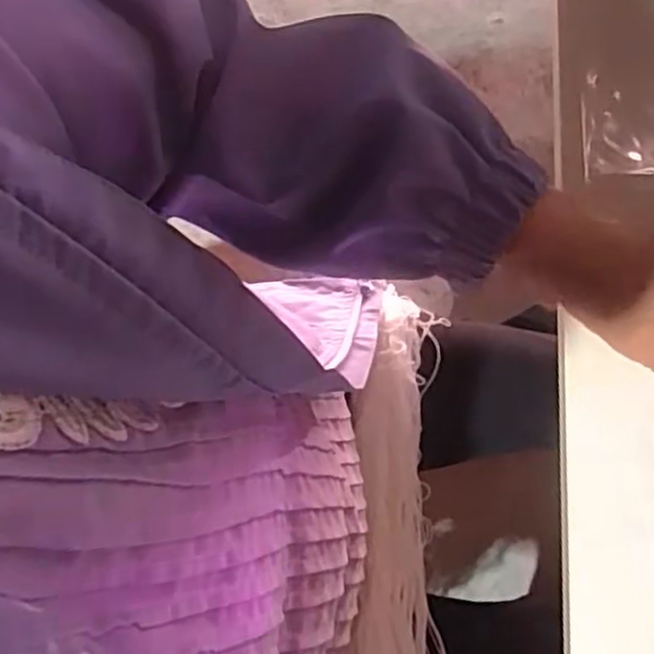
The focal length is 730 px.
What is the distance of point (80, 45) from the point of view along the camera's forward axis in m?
0.27

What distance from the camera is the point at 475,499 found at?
1116 millimetres

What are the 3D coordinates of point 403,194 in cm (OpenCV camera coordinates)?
(3.4, -5.8, 31.0)

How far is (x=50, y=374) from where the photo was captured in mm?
196

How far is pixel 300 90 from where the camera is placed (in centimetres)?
30.5

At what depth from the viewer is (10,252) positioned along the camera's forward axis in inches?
7.16

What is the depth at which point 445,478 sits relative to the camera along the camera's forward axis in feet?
3.65

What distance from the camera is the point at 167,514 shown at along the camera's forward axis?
0.24 m

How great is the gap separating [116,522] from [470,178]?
0.625ft

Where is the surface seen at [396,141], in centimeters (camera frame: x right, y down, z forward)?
(3.0, -7.9, 30.2)

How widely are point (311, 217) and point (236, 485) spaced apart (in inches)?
4.83

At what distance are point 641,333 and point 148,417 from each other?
0.664 ft

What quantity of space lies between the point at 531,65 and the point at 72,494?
1.29 meters

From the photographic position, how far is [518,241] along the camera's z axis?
30.8 centimetres

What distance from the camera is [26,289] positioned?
187 millimetres

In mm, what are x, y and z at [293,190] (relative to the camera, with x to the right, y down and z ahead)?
(-14, -62, 326)
